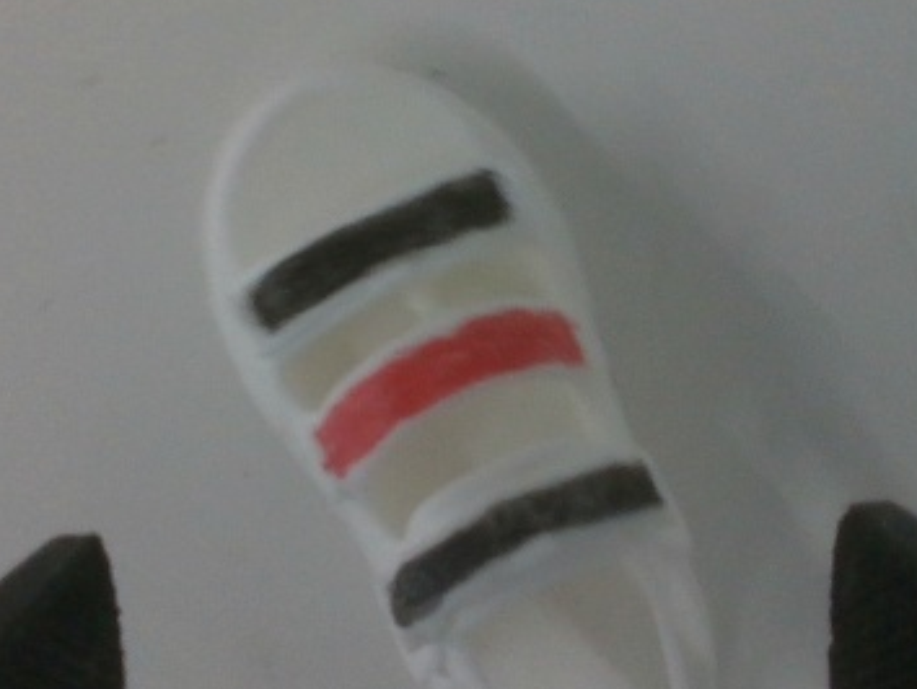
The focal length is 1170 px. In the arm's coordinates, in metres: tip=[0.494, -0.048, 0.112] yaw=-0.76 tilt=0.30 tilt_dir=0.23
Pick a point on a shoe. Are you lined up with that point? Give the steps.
Shoe: pixel (452, 433)
Going straight down, the gripper lands at: (425, 490)
Offset right in the image ≈ 0.004 m
Offset up in the image ≈ 0.007 m
Image right, in the arm's axes = (cos(yaw), sin(yaw)) = (cos(-0.76), sin(-0.76)) = (0.725, -0.689)
Image up, in the arm's axes = (-sin(yaw), cos(yaw)) = (0.689, 0.725)
Move = offset right · image right + offset up · image up = 0.004 · (0.725, -0.689) + 0.007 · (0.689, 0.725) = (0.008, 0.002) m
Goal = tip + move = (0.494, -0.048) + (0.008, 0.002) = (0.502, -0.046) m
Distance to move = √(0.008² + 0.002²) = 0.008 m
Lined up (within 0.02 m)? 0.008 < 0.02, so yes
